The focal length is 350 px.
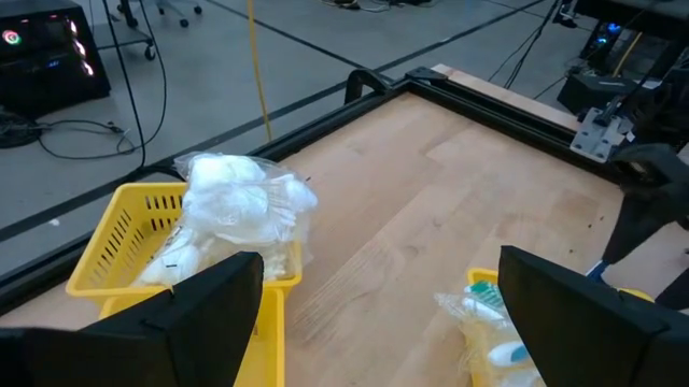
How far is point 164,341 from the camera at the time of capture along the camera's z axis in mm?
58

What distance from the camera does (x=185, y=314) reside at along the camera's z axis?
0.211 ft

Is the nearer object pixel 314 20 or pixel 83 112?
pixel 83 112

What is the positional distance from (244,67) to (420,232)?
8.186 feet

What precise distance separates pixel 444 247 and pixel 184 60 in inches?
105.10

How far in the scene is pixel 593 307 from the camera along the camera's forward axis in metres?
0.069

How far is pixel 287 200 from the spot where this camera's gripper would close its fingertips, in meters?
0.173

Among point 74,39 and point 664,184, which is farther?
point 74,39

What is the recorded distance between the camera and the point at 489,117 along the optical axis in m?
0.561

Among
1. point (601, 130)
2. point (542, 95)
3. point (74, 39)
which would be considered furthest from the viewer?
point (542, 95)

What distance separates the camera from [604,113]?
58.0 centimetres

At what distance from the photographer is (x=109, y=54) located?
240.2cm

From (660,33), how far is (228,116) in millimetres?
1870

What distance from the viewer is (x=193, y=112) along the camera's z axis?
6.593ft

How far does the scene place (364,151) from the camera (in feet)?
1.565

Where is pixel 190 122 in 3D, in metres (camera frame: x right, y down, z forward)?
(-0.880, -0.419, 1.942)

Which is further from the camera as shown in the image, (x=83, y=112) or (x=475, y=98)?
(x=83, y=112)

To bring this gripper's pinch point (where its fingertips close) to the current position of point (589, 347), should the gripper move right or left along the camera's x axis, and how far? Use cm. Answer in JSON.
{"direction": "right", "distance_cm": 3.9}

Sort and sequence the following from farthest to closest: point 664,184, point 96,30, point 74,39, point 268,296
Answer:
point 96,30
point 74,39
point 664,184
point 268,296

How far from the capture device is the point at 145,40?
7.877ft

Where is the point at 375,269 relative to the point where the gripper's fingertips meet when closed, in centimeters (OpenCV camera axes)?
(1.7, 5.1, 22.7)

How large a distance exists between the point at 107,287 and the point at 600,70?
4.159m

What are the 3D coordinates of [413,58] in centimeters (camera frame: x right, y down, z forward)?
(56.9, -118.5, 297.7)

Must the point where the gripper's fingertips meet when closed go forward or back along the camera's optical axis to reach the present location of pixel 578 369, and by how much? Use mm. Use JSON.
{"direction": "back", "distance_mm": 36}

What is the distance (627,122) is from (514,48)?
3.461 metres

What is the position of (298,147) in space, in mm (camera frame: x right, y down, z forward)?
(-64, -64, 458)

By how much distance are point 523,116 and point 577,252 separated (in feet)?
0.895
